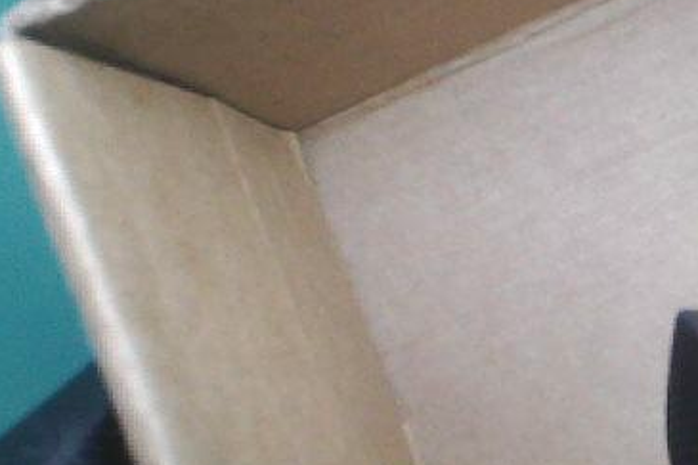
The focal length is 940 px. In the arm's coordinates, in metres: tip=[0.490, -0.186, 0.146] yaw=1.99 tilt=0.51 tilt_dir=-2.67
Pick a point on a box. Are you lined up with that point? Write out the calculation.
Box: pixel (647, 29)
Spot straight below the gripper: (438, 343)
Offset right in the picture ≈ 0.046 m
Offset up in the picture ≈ 0.063 m
Picture right, in the arm's axes = (cos(yaw), sin(yaw)) = (cos(1.99), sin(1.99)) = (-0.407, 0.913)
Picture up, in the arm's axes = (-sin(yaw), cos(yaw)) = (-0.913, -0.407)
Move = offset right · picture right + offset up · picture up = 0.046 · (-0.407, 0.913) + 0.063 · (-0.913, -0.407) = (-0.076, 0.016) m
New position = tip + move = (0.490, -0.186) + (-0.076, 0.016) = (0.414, -0.170) m
Distance to move = √((-0.076)² + 0.016²) = 0.078 m
Lined up (within 0.02 m)? 0.078 ≥ 0.02, so no
